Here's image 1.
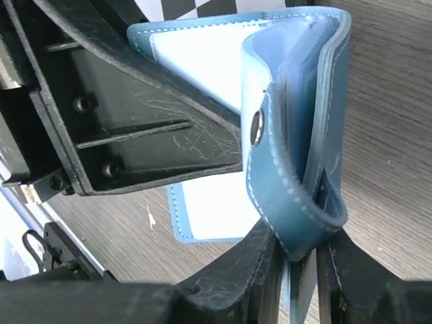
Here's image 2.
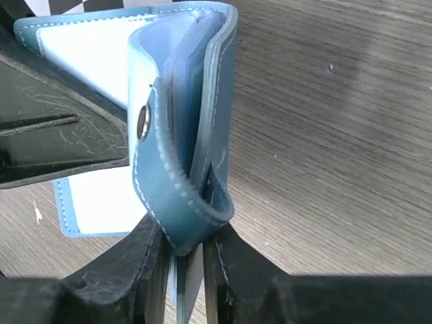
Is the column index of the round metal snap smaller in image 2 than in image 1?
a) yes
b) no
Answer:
a
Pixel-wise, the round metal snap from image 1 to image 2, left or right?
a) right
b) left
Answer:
b
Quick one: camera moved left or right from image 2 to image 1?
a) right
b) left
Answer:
b
